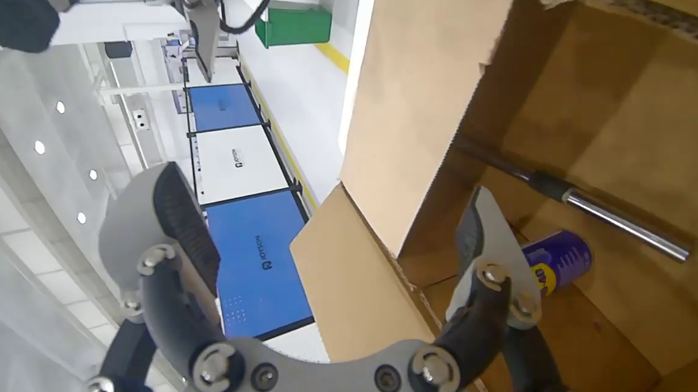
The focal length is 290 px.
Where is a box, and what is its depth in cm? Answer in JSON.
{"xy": [426, 94], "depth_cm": 19.4}
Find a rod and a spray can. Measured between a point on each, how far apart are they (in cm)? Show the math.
Rod: pixel (624, 218), depth ≈ 20.9 cm
Spray can: pixel (555, 262), depth ≈ 23.3 cm
Offset across the image ≈ 5.5 cm
Depth offset = 23.3 - 20.9 = 2.4 cm
Distance = √(offset across the image² + depth offset²) = √(5.5² + 2.4²) = 6.0 cm
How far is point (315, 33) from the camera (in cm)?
194.1
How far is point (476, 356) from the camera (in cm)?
6.7
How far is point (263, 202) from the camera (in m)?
3.114
